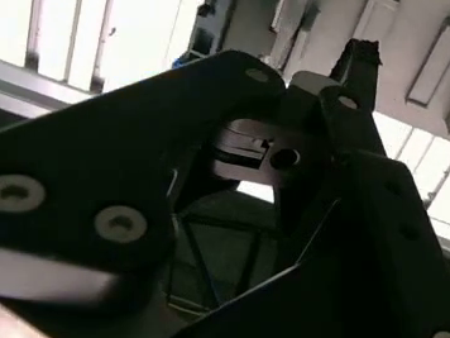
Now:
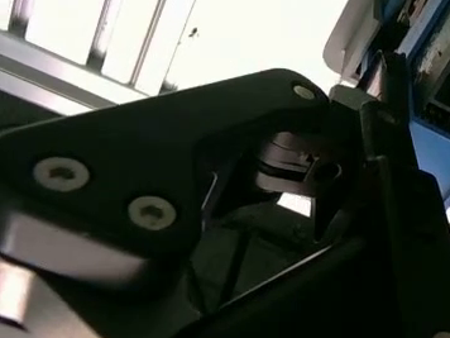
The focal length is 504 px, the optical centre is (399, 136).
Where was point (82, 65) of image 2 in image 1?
[21, 67]
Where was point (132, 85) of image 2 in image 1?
[65, 82]
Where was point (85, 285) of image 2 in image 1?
on the gripper
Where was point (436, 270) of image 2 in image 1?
on the gripper
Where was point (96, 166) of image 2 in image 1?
on the gripper
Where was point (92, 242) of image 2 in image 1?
on the gripper
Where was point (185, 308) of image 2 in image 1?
on the gripper
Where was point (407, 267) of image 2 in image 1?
on the gripper
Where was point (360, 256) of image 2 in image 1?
on the gripper
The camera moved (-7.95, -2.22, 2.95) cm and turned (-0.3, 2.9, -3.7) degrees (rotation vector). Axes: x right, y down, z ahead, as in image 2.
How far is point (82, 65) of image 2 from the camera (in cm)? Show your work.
Same point in image 1: (21, 67)
Lens distortion: too large to triangulate
Depth by eye ≈ 27.5 cm
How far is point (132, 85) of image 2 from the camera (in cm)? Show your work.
Same point in image 1: (65, 82)
Lens distortion: too large to triangulate
Depth by eye ≈ 28.3 cm
